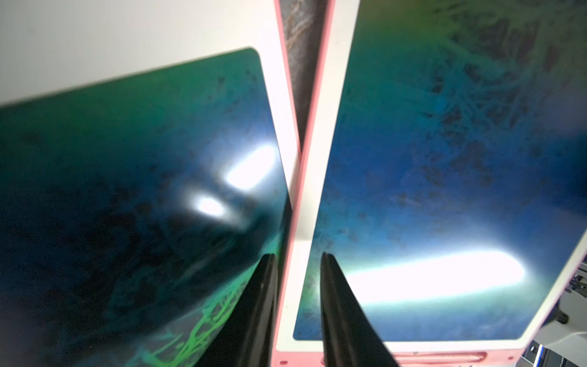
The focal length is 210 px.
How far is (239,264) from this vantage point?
96 millimetres

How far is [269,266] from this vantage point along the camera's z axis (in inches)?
3.48

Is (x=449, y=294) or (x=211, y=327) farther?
(x=449, y=294)

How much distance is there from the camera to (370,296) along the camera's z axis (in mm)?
135

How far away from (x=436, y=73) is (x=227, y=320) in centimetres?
11.7

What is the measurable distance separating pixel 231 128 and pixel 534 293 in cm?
23.7

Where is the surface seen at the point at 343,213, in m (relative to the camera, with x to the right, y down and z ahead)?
(0.027, 0.014, 0.109)

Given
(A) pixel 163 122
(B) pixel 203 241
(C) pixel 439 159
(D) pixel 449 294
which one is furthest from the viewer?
(D) pixel 449 294

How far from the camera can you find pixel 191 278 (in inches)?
3.24

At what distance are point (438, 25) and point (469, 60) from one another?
0.022 meters

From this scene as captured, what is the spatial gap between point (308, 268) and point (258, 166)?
6.5 centimetres

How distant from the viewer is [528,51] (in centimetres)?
8.9

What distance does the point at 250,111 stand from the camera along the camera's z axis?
7.5 cm

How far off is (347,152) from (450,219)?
7.7 cm

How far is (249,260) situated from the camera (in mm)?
99

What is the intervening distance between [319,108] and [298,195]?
0.040 m

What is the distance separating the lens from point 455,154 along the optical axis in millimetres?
102

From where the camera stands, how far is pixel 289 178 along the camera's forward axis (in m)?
0.099

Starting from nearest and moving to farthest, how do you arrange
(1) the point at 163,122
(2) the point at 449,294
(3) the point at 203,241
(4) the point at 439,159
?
(1) the point at 163,122
(3) the point at 203,241
(4) the point at 439,159
(2) the point at 449,294

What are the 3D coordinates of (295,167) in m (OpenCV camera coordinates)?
(0.001, -0.007, 0.098)

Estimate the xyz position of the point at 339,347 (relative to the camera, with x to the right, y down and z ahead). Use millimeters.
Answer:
(15, 49, 66)

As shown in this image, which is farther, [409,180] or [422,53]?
[409,180]

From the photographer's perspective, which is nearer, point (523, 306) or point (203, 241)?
point (203, 241)
